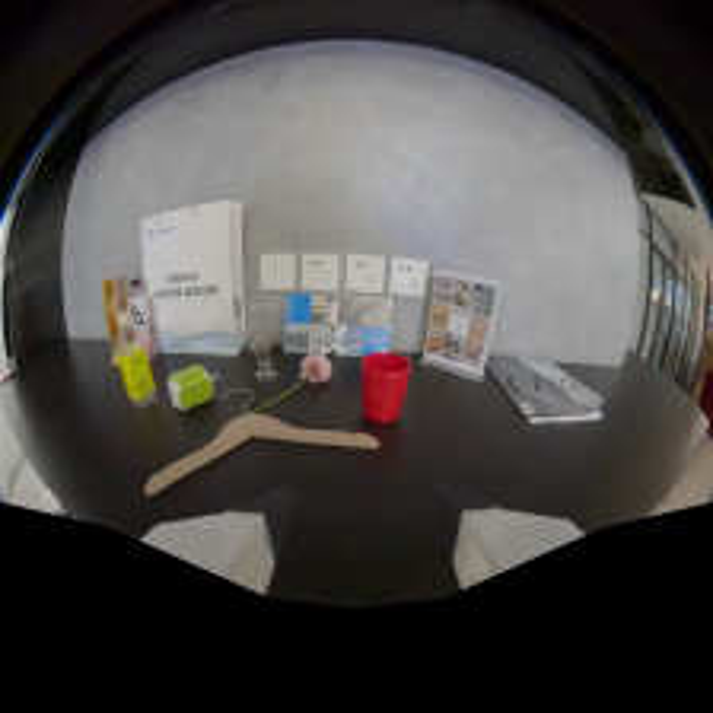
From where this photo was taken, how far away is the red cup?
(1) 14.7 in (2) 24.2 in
1
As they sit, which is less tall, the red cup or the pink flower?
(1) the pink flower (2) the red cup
1
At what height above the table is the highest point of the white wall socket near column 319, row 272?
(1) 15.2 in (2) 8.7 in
2
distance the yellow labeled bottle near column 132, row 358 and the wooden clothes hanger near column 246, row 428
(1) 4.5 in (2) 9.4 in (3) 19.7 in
2
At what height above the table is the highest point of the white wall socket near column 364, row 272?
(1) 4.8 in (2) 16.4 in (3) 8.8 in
3
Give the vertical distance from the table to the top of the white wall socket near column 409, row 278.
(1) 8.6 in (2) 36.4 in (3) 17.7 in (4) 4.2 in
1
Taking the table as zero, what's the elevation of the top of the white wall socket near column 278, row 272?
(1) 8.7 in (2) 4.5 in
1
